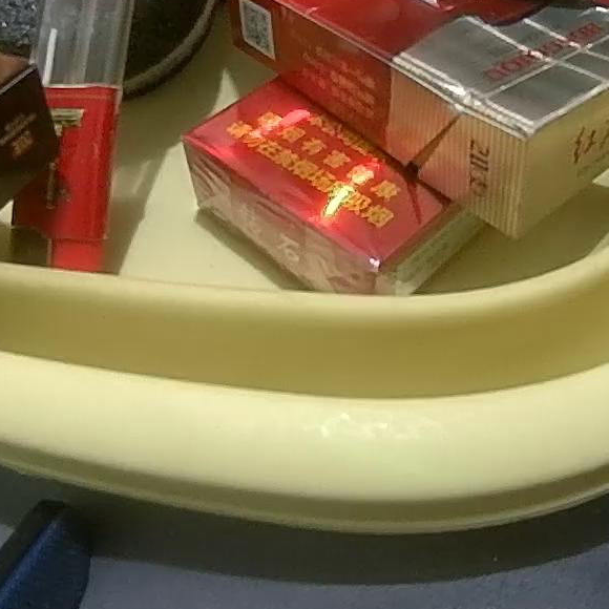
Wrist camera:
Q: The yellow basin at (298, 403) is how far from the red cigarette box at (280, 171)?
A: 62 mm.
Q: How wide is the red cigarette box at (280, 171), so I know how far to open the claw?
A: 31 mm.
